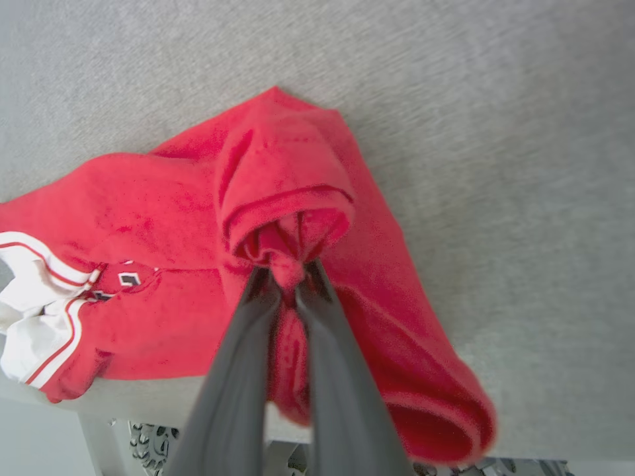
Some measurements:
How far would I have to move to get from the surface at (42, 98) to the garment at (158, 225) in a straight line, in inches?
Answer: The direct distance between the surface at (42, 98) and the garment at (158, 225) works out to 6.9 inches.
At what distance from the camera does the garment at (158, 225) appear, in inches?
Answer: The camera is separated from the garment at (158, 225) by 6.6 inches.
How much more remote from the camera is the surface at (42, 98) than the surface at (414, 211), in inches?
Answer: The surface at (42, 98) sits deeper in the scene than the surface at (414, 211), by 3.6 inches.
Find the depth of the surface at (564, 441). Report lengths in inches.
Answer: From the viewpoint of this photo, the surface at (564, 441) is 5.0 inches away.
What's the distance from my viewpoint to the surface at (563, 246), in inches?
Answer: The surface at (563, 246) appears at a camera distance of 4.6 inches.
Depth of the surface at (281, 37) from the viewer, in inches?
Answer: The distance between the lens and the surface at (281, 37) is 5.5 inches.
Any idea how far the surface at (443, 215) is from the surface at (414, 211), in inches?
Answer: The straight-line distance between the surface at (443, 215) and the surface at (414, 211) is 0.4 inches.
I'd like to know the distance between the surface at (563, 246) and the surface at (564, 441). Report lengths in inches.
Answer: A straight line from the surface at (563, 246) to the surface at (564, 441) would be 3.0 inches long.
